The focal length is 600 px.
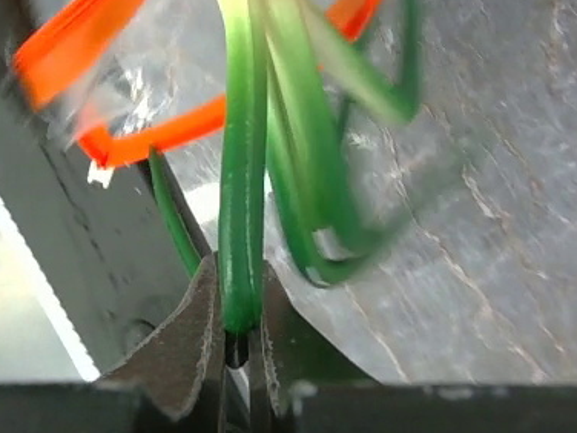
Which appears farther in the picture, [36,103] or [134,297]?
[134,297]

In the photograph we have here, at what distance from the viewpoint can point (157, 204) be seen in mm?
417

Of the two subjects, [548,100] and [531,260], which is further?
[531,260]

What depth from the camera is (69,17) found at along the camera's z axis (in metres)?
0.131

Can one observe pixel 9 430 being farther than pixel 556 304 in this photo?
No

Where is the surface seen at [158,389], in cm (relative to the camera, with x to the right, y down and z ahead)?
(-1.6, 2.1, 7.4)

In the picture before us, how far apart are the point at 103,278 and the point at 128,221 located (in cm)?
5.1

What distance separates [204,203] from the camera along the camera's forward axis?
1.350 feet

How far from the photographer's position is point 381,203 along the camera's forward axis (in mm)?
391

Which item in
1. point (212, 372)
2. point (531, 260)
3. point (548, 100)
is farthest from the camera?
point (531, 260)

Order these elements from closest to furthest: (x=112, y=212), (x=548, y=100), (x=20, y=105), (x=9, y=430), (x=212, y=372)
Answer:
(x=9, y=430), (x=212, y=372), (x=20, y=105), (x=548, y=100), (x=112, y=212)

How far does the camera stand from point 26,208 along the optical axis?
43.2cm

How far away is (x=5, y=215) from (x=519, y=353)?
37.7 centimetres

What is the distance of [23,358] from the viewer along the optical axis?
478mm

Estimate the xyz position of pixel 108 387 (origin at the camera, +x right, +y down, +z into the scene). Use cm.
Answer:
(-1.1, 1.0, 3.5)

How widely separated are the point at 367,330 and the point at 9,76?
33.0 centimetres

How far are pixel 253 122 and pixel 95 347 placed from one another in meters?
0.397

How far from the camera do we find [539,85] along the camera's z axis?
35.4cm

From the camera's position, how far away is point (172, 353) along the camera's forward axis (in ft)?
0.292

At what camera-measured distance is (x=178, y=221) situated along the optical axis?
1.361 ft

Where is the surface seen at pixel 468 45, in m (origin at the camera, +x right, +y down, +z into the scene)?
(0.105, -0.100, 0.353)

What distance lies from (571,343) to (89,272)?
0.335 meters

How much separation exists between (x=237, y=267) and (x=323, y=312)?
12.75 inches
